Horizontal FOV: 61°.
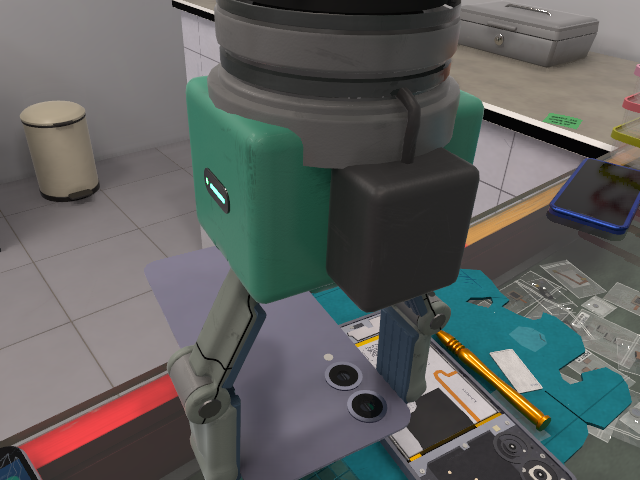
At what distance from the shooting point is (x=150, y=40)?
2.619m

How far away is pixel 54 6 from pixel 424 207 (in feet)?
8.664

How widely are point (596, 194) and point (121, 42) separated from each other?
2.472m

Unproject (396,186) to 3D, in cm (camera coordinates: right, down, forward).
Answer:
(1.7, -1.2, 12.1)

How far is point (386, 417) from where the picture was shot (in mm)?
229

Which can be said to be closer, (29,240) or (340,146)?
(340,146)

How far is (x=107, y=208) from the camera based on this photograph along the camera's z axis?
2330 millimetres

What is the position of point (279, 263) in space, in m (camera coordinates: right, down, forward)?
(-0.011, 0.006, 0.142)

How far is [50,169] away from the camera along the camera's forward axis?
2274 mm

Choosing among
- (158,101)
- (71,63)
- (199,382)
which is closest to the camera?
(199,382)

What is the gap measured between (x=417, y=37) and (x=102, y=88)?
2752mm

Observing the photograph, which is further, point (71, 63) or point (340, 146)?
point (71, 63)

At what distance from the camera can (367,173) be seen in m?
0.126

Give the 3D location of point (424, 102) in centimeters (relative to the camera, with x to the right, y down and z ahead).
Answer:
(2.5, -3.3, 13.2)

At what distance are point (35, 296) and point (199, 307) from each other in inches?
70.19

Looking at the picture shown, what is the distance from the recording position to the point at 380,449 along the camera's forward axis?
0.994ft

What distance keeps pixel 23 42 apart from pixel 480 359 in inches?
99.02

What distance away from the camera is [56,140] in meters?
2.213

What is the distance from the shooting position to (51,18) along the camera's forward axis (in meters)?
2.311

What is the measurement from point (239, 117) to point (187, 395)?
0.094m

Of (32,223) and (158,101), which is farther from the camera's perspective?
(158,101)

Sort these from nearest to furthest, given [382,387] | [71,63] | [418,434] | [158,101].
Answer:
[382,387]
[418,434]
[71,63]
[158,101]

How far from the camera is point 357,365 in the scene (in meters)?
0.254
